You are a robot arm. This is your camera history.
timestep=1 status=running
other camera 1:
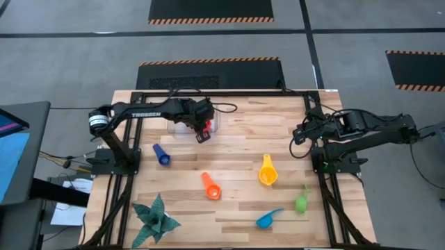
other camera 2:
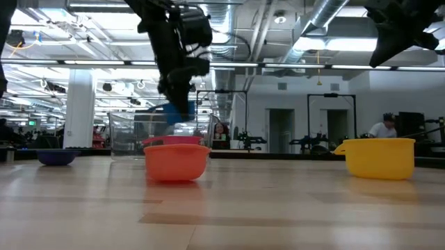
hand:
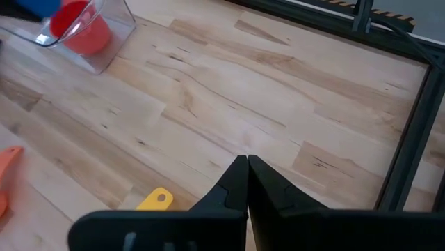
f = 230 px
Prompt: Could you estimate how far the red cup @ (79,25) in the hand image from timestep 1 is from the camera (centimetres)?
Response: Around 35.9 cm.

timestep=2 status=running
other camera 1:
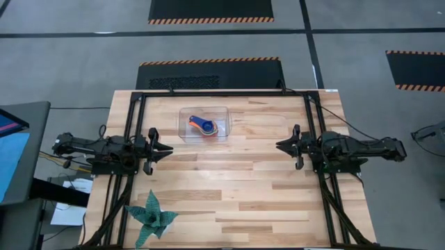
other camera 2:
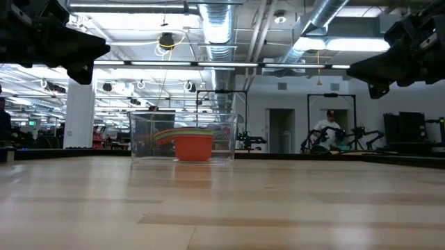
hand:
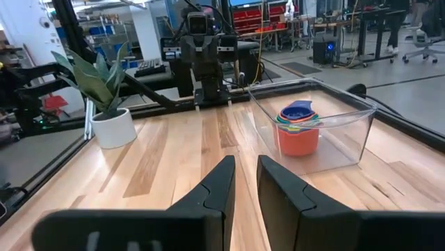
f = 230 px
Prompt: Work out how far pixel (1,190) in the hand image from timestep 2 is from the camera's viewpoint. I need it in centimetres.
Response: Around 37.6 cm.

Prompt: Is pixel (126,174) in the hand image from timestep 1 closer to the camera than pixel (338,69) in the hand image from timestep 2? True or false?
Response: True.

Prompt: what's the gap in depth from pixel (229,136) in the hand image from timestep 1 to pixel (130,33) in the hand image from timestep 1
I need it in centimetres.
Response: Around 10.0 cm.

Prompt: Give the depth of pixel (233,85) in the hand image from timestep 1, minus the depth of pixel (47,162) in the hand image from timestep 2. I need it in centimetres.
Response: -22.4 cm.

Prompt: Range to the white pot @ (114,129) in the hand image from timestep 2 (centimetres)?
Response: Around 54.8 cm.

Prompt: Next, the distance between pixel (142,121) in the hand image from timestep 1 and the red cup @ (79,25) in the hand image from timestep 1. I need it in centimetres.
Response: Around 18.4 cm.

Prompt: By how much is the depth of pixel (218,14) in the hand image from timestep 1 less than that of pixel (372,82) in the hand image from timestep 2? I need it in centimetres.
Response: 285.7 cm.

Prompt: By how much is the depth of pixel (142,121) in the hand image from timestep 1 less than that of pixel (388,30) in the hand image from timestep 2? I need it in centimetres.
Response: 356.4 cm.

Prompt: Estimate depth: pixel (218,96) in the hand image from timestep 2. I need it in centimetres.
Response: Around 76.1 cm.

